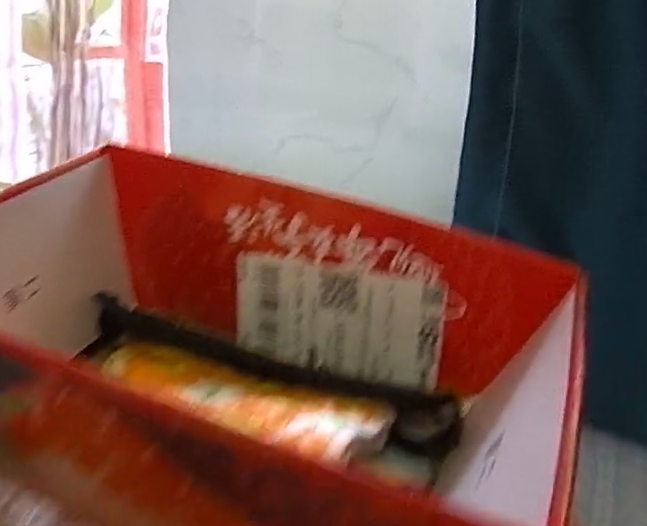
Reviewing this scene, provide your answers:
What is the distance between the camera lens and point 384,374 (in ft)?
1.50

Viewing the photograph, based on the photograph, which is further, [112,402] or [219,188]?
[219,188]

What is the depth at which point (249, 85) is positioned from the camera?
6.751ft

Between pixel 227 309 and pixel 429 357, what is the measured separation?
0.433ft

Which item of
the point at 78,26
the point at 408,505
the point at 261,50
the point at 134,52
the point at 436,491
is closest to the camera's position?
the point at 408,505

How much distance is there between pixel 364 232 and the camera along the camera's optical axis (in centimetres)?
43.8

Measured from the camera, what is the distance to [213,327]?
19.25 inches

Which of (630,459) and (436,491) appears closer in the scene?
(436,491)

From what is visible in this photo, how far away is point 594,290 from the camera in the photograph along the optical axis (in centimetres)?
50.9

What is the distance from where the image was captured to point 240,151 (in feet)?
6.99

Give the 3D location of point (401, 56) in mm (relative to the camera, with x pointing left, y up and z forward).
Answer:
(-230, 561, 2010)

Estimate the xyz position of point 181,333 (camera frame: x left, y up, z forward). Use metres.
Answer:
(0.086, -0.043, 0.453)

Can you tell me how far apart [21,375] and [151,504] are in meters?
0.07

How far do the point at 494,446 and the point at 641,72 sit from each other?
0.864ft

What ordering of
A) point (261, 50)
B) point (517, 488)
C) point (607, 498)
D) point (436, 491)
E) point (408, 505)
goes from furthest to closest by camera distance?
point (261, 50)
point (607, 498)
point (436, 491)
point (517, 488)
point (408, 505)

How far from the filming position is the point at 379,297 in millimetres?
446

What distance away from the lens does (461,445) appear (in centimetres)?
40.0

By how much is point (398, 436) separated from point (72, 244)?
0.22 metres

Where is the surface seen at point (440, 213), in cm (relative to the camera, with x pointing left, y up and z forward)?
(-33.6, 14.4, 215.5)

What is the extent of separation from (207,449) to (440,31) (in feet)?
6.27

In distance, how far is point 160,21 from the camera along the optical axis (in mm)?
1058

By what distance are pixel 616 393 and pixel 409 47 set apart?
1.62 meters

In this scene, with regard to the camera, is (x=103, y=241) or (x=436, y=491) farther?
(x=103, y=241)
